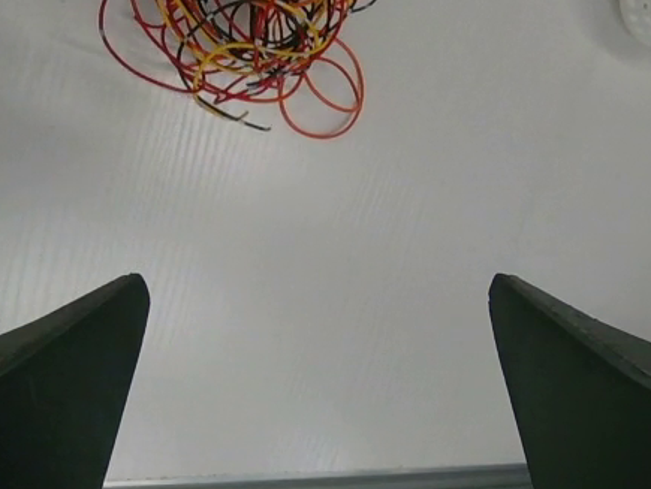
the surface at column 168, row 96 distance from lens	27 cm
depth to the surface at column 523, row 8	36 cm
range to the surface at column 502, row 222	41 cm
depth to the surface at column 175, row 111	27 cm
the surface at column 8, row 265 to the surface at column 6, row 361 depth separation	17 cm
